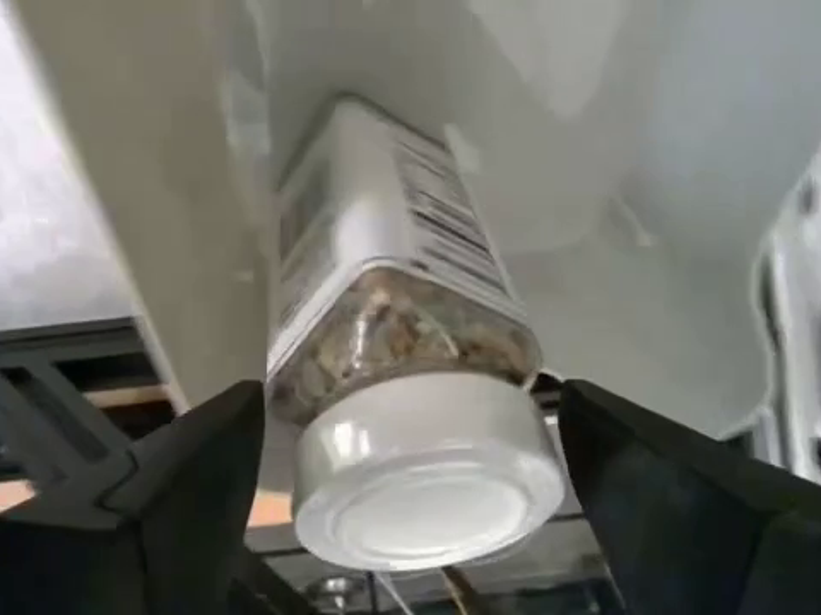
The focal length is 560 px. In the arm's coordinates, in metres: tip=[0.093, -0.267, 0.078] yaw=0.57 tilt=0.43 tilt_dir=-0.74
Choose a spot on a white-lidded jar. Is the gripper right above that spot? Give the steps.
White-lidded jar: at (406, 368)
Spot straight below the gripper: (417, 408)
Gap right in the picture ≈ -0.003 m
Gap up in the picture ≈ 0.019 m
Picture right, in the arm's axes = (cos(yaw), sin(yaw)) = (cos(0.57), sin(0.57)) = (0.842, 0.540)
Picture up, in the arm's axes = (-sin(yaw), cos(yaw)) = (-0.540, 0.842)
Move = gap right × picture right + gap up × picture up = -0.003 × (0.842, 0.540) + 0.019 × (-0.540, 0.842) = (-0.013, 0.014) m
Target = tip + move = (0.093, -0.267) + (-0.013, 0.014) = (0.080, -0.253) m
Distance to move = √((-0.013)² + 0.014²) = 0.019 m
Lined up (within 0.02 m)? 0.019 < 0.02, so yes
